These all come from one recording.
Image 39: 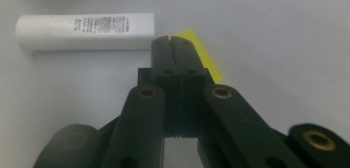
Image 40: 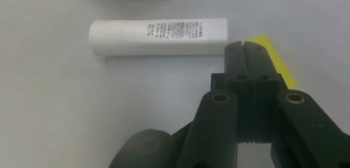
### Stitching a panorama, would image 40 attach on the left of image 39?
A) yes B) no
A

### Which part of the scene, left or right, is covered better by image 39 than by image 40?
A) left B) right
B

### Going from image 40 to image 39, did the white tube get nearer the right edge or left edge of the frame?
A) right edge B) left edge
B

